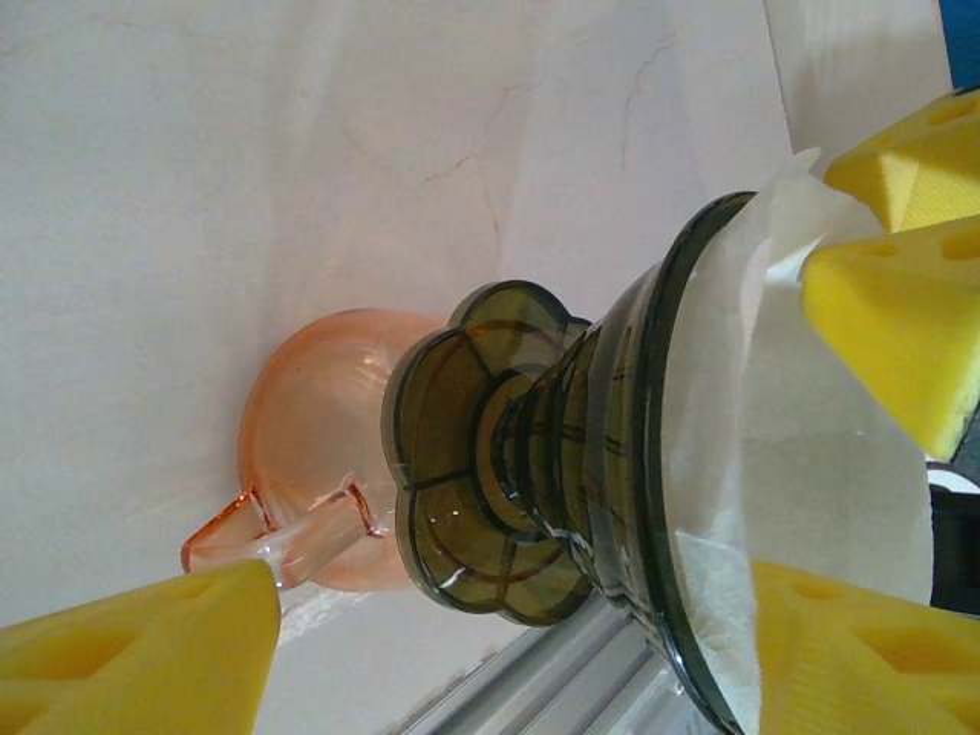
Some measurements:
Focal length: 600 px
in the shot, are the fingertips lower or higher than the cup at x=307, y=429 lower
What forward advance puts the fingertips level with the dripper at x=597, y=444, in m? 0.019 metres
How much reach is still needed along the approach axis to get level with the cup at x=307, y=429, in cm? 11.6 centimetres
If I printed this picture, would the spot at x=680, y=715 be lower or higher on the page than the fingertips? lower
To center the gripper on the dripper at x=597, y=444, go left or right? right
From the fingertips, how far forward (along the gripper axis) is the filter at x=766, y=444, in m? 0.023 metres
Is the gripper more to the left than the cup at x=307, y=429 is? no
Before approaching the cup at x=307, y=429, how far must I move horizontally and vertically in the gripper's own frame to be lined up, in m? 0.069 metres left, 0.043 metres down
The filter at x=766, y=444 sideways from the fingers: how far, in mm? 48 millimetres right
